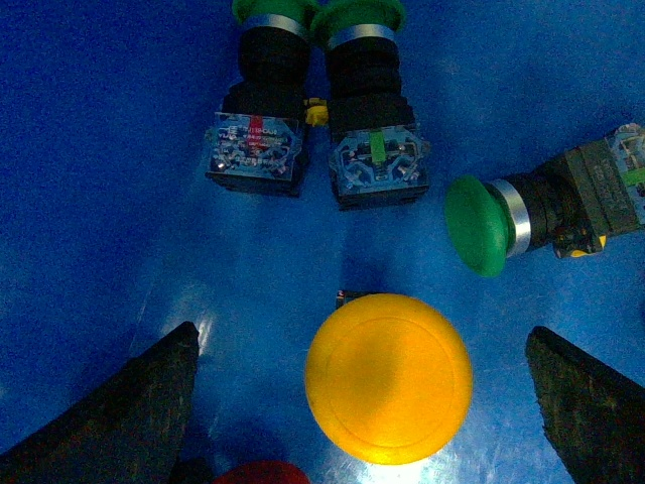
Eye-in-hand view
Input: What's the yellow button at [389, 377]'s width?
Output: 0.037 m wide.
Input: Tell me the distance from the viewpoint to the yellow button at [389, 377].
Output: I'd estimate 0.088 m.
